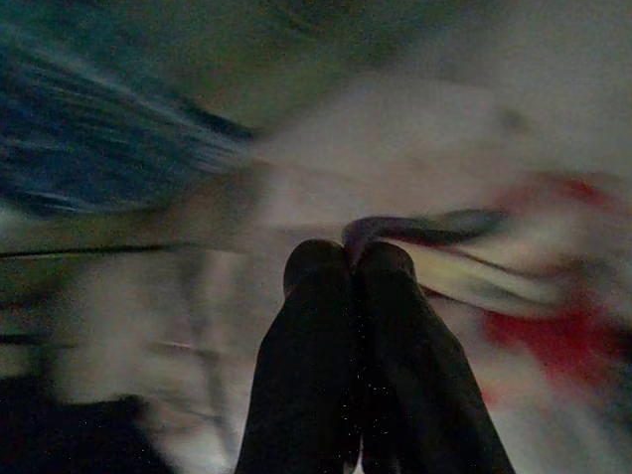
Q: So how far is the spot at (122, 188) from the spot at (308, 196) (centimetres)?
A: 44.7 centimetres.
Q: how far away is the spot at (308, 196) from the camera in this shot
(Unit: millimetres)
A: 843 millimetres.
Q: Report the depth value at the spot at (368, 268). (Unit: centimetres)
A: 7.6 centimetres.
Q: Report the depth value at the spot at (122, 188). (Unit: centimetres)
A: 44.1 centimetres.
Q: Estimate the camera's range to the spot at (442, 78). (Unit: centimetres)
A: 77.7 centimetres.
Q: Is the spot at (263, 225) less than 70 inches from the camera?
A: Yes.
